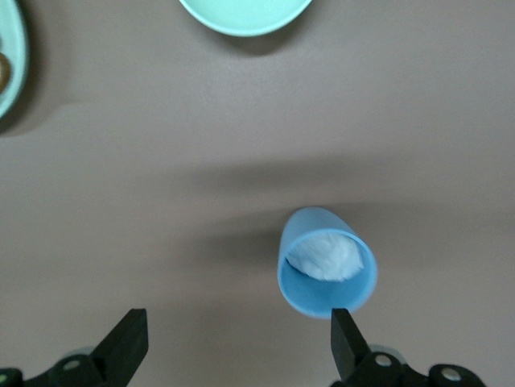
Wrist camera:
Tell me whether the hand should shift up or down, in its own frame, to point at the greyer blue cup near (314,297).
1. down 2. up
1
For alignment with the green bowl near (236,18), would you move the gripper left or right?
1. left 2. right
1
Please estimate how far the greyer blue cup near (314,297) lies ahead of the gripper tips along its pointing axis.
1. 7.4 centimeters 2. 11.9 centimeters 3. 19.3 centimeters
2
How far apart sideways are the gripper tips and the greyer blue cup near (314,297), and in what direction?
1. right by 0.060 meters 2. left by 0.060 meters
1
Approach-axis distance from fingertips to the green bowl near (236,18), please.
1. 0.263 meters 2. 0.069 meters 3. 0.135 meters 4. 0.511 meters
3
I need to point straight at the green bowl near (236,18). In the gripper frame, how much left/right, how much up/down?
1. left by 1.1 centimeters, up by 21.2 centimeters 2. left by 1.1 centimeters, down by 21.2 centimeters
1
